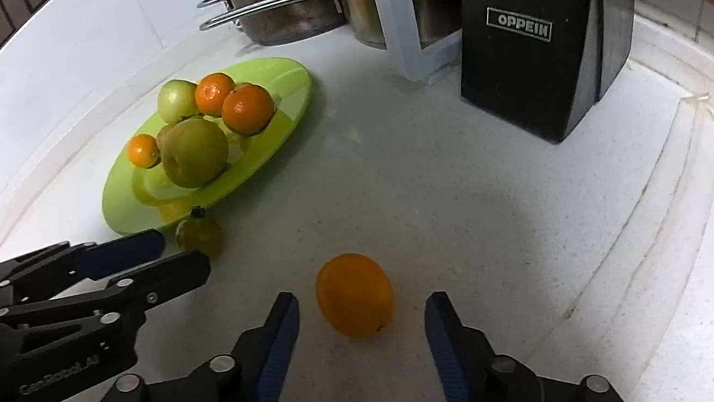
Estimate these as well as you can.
> Which is closer: the green fruit at 195,146, the green plate?
green fruit
> Which is at less depth: the black knife block or the orange at 352,288?
orange
> distance from the green plate at 138,200 to the green fruit at 195,146? Report lengths in inches. Just the number.
4
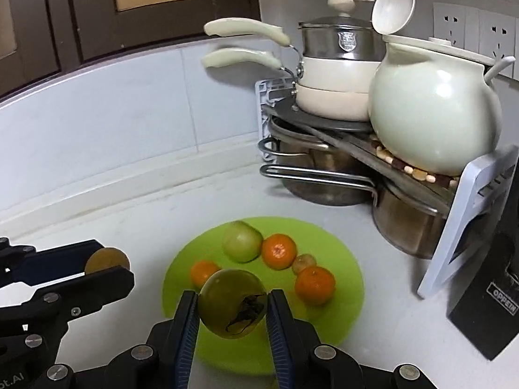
> Which is closer: the orange fruit at 278,248, the green fruit at 232,304?
green fruit
> distance from the orange fruit at 278,248 to the plate at 247,355? Report lengths in inches. Just the number.
5
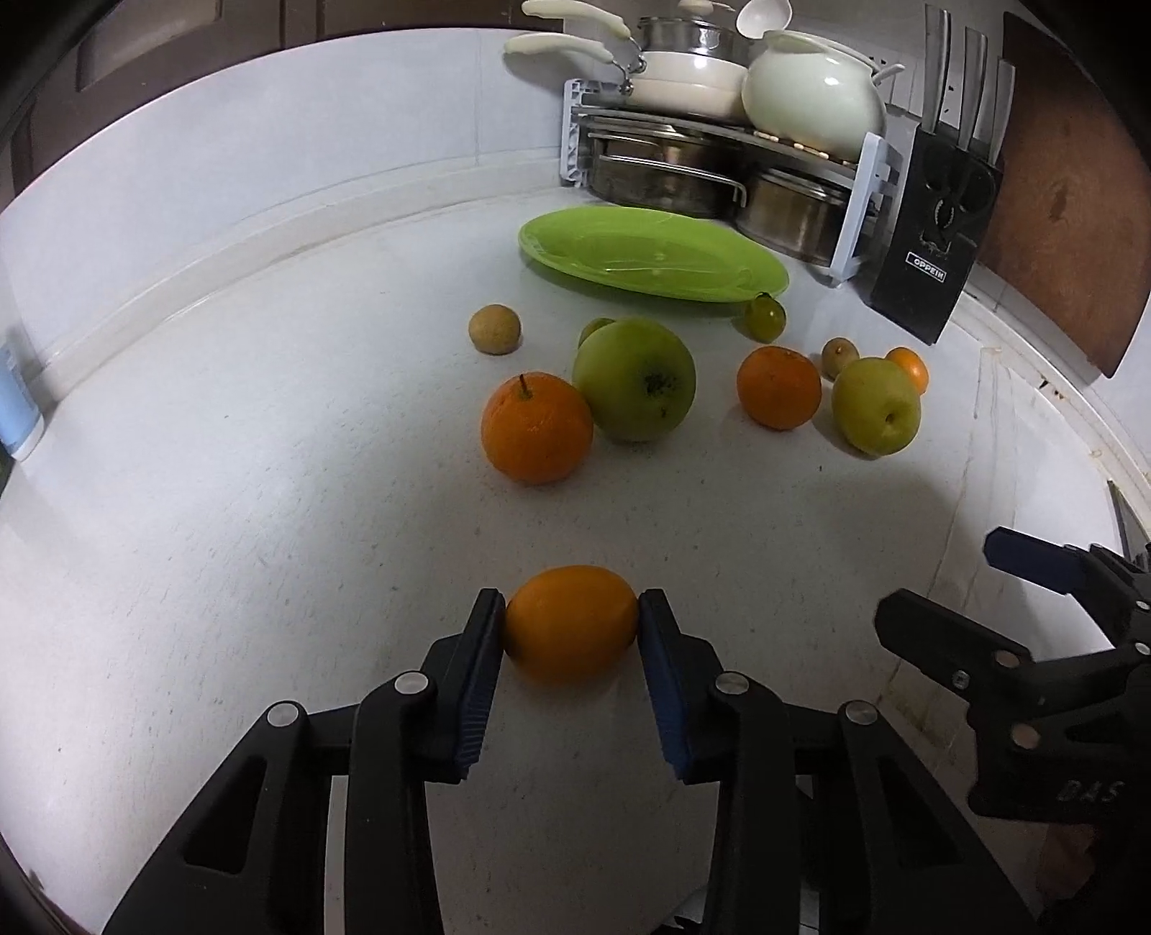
> Which is closer: the pot rack, the orange at 537,420?
orange
> distance from the pot rack at 872,180 to the orange at 537,420? Report lengths in inches. Just the number.
16
